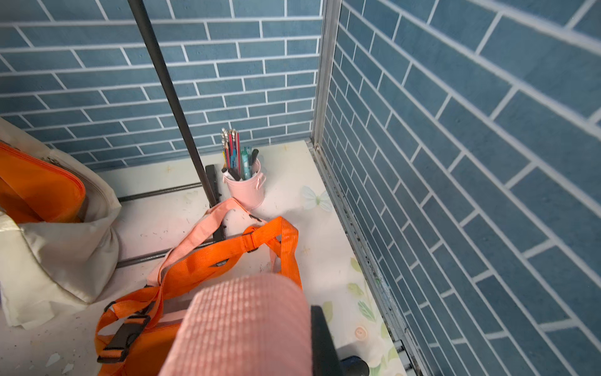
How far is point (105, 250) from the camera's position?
1.521ft

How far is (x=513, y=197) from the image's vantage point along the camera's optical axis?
9.39 inches

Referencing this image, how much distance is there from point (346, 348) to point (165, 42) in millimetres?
763

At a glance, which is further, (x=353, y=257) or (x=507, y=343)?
(x=353, y=257)

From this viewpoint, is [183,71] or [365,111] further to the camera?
[183,71]

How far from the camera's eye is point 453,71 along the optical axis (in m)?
0.28

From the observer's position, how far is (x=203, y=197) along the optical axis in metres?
0.61

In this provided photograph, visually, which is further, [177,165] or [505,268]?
[177,165]

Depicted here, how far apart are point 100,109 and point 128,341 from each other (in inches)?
22.00

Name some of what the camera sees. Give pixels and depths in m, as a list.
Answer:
- pen cup [243,188]: 0.541 m
- wall [456,163]: 0.303 m

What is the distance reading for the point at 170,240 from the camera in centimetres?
53.4

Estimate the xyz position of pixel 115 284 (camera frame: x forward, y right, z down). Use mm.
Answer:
(468, -419, 186)

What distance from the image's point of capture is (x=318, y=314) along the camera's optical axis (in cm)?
8.7

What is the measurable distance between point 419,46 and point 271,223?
0.42m

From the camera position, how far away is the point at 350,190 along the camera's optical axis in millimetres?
662

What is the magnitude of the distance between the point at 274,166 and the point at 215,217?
26.0 cm

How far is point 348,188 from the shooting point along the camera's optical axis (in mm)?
673

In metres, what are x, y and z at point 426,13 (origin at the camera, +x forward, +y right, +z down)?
(0.314, 0.182, -0.252)
